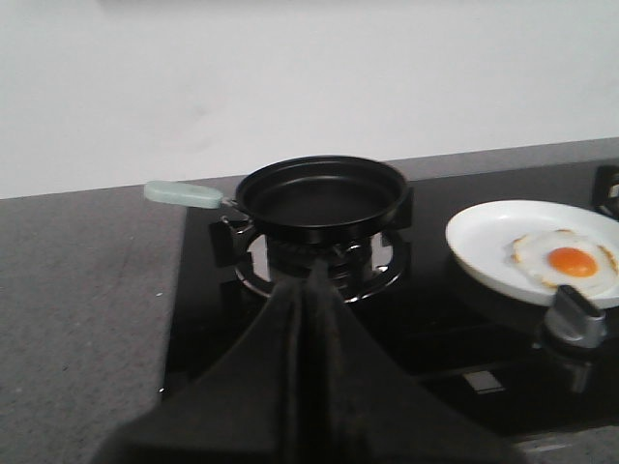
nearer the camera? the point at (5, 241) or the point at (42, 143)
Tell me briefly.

Closer: the point at (5, 241)

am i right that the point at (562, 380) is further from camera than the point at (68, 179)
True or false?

False

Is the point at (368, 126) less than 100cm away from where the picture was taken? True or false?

True

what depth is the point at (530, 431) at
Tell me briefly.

Roughly 30.3cm from the viewpoint.

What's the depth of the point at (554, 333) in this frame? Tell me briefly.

Maybe 36.8cm.

